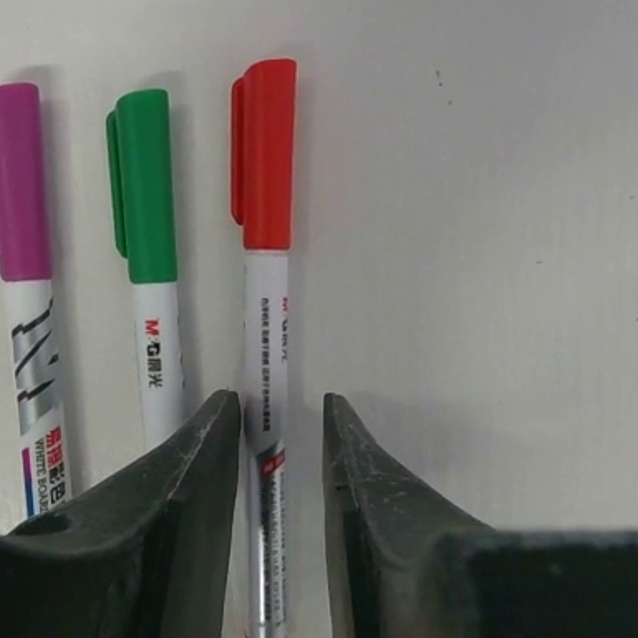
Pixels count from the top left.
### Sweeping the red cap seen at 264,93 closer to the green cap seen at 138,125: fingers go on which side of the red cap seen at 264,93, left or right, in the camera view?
Right

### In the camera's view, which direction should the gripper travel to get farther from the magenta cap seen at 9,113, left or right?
Right

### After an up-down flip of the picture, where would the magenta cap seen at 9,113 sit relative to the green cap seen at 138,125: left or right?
Left

